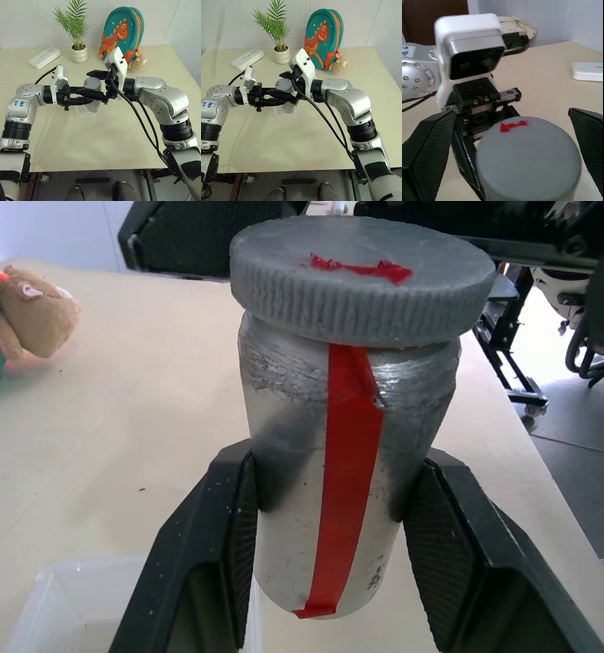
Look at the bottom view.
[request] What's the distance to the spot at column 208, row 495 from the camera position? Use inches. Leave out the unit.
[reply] 2.8
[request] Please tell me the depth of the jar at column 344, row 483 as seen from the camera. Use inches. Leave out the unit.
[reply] 2.9
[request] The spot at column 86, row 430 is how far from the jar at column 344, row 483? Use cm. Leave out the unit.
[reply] 33.5
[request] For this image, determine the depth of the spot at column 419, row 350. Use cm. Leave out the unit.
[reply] 6.3
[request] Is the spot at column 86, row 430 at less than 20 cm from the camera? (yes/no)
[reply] No.
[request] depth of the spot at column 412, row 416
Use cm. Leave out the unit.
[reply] 6.7
